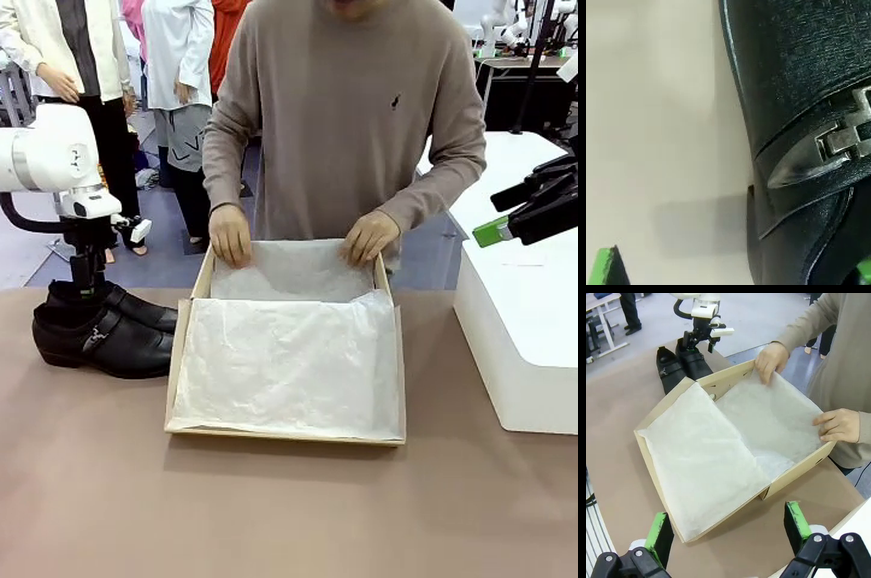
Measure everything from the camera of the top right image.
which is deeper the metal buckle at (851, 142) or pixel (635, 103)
pixel (635, 103)

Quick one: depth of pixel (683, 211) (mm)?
179 millimeters

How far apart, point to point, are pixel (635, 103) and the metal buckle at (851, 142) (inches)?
3.5 inches

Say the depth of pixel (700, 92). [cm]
15.9 centimeters

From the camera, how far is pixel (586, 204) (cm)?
16.4 centimeters

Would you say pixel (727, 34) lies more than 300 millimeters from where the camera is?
no

